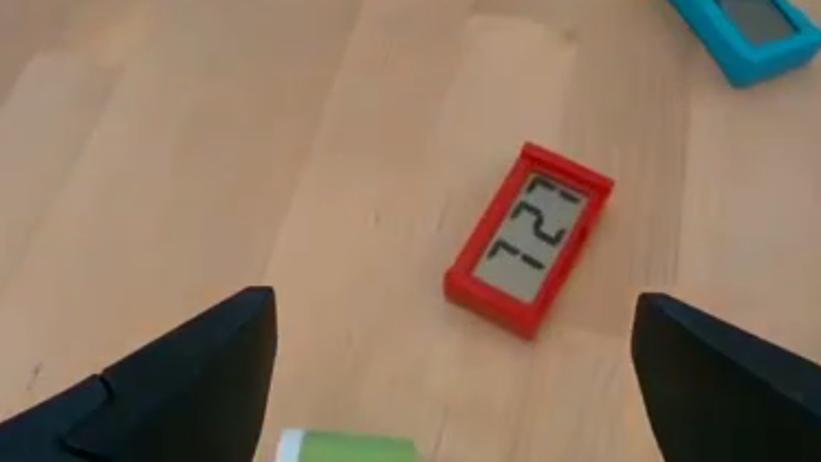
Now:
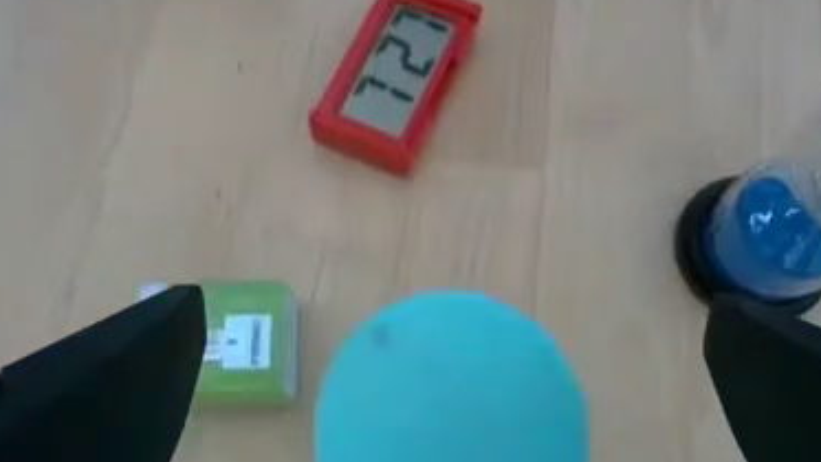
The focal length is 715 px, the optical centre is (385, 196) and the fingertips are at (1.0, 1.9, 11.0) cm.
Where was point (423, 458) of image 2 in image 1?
out of view
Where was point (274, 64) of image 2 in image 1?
[409, 220]
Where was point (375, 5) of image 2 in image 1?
[511, 173]
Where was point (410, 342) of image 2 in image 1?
out of view
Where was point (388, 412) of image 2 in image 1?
out of view
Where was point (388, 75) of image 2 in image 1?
[520, 241]
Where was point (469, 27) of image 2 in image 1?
[601, 201]
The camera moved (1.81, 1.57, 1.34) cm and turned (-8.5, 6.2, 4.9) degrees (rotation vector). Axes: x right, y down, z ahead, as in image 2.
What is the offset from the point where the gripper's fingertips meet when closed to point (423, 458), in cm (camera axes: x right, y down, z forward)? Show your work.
Same point in image 1: out of view, so can't triangulate
Estimated depth ≈ 10.9 cm
Right of the camera = (x − centre x) × depth / focal length = (423 − 385) × 10.9 / 715 = 0.6 cm
Down from the camera = (y − centre y) × depth / focal length = (458 − 196) × 10.9 / 715 = 4.0 cm
Offset = (right, down, depth) − fingertips = (0.6, 4.0, 10.9) − (1.0, 1.9, 11.0) = (-0.4, 2.1, -0.1) cm
Between the fingers? no
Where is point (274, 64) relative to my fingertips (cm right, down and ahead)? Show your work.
Same point in image 1: (409, 220)
Lens distortion: small
With the camera's turn undone = (409, 220) rotated by (8.5, -6.2, -4.9) degrees = (329, 115)
Parallax in x = 329 − 274 = 55 px
Pixels from centre = 329 − 385 = -56 px
Depth = (focal length × move right − pixels from centre × move ahead) / parallax = (715 × 1.81 − (-56) × 1.34) / 55 = (1294.15 − (-75.04)) / 55 = 1369.19 / 55 = 24.9 cm
Right of the camera = (x − centre x) × depth / focal length = (274 − 385) × 24.9 / 715 = -3.9 cm
Down from the camera = (y − centre y) × depth / focal length = (64 − 196) × 24.9 / 715 = -4.6 cm
Offset = (right, down, depth) − fingertips = (-3.9, -4.6, 24.9) − (1.0, 1.9, 11.0) = (-4.9, -6.5, 13.9) cm
Between the fingers? no
